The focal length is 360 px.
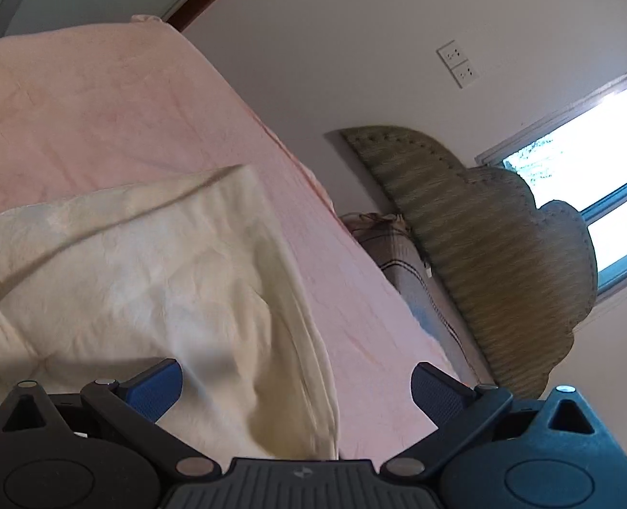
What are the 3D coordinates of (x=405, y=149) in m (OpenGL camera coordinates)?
(0.335, 0.388, -1.251)

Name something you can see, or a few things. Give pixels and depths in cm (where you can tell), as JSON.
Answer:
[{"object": "pink bed", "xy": [65, 115], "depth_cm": 20.1}, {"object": "striped pillow", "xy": [393, 244], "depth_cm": 119.2}, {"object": "green padded headboard", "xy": [498, 254], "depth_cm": 142.3}, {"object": "window", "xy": [595, 158]}]

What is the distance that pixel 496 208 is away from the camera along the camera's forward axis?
132.0 cm

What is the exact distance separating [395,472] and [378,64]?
1307 mm

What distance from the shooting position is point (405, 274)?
107.8 centimetres

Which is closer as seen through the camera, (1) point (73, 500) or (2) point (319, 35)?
(1) point (73, 500)

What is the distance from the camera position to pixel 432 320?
3.420 ft

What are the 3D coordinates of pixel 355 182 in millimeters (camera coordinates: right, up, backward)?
(162, 277, -1362)

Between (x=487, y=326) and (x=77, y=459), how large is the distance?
6.099ft

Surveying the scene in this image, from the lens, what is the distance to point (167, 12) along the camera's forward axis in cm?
97.2

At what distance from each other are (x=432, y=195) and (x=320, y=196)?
86.6cm

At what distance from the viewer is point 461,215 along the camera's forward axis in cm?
134.9

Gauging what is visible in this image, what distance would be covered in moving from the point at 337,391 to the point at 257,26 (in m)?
1.241

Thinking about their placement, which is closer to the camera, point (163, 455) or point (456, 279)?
point (163, 455)

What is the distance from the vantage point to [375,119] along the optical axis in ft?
4.058

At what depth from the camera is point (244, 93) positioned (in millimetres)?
1235

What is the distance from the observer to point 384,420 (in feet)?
1.355

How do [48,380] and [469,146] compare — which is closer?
[48,380]
